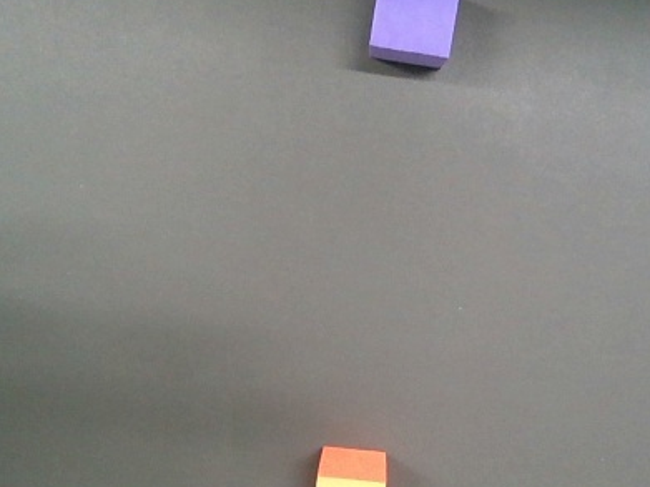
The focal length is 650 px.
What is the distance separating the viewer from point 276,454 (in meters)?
0.604

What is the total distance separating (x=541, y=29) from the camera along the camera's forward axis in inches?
21.23

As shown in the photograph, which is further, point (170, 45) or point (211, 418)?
point (211, 418)

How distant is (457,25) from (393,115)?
9.0 centimetres

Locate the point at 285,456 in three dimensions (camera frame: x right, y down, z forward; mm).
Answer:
(-38, 204, 603)

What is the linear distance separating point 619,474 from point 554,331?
6.18 inches

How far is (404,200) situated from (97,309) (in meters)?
0.299

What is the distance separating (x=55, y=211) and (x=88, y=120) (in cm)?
8.7

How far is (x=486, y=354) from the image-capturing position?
1.887ft

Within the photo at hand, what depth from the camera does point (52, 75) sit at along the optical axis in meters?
0.579

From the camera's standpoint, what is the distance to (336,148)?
0.565m

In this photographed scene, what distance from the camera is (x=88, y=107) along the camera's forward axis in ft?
1.902

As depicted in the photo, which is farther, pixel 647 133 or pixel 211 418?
pixel 211 418

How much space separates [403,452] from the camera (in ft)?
1.946

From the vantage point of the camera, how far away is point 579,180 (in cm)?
55.0

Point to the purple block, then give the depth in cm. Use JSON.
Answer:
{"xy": [416, 14], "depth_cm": 49.0}

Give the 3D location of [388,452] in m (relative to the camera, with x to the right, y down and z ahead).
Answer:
(0.060, 0.199, 0.594)

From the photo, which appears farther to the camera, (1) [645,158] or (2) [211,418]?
(2) [211,418]
